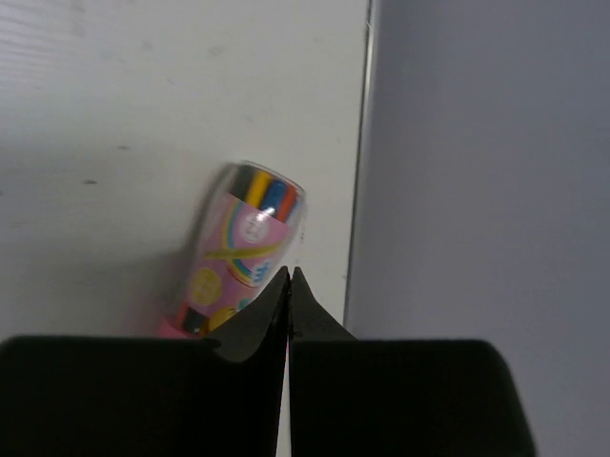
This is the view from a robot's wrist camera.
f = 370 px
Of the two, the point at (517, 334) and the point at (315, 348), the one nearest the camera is the point at (315, 348).
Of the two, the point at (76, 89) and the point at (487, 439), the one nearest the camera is the point at (487, 439).
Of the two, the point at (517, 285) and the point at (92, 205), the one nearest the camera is the point at (92, 205).
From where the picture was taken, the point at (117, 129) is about seven inches away.
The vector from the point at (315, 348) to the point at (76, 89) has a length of seven inches.
